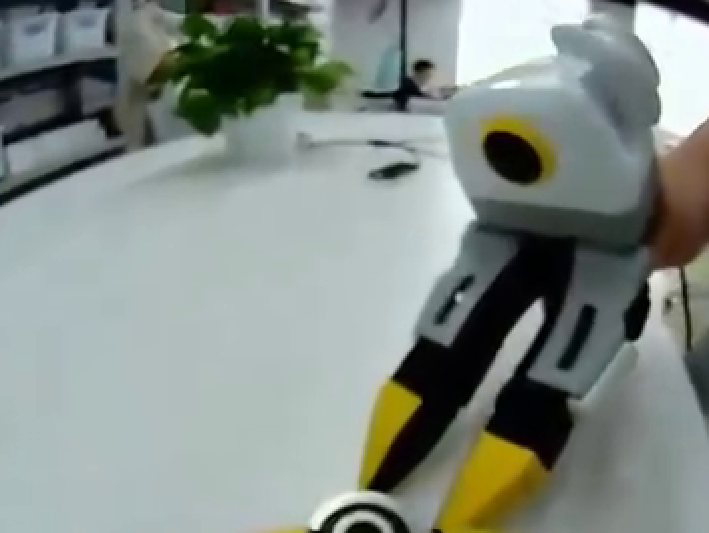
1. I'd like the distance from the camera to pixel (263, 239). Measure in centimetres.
I'd estimate 40.0 cm.
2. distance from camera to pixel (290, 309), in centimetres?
About 28.1 cm.
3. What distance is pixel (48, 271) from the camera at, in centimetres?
The depth is 36.0 cm.
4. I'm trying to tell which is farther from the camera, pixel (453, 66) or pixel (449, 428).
I'd go with pixel (453, 66).
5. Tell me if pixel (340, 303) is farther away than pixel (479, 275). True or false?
True.
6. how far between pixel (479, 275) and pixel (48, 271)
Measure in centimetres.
Approximately 41.8 cm.
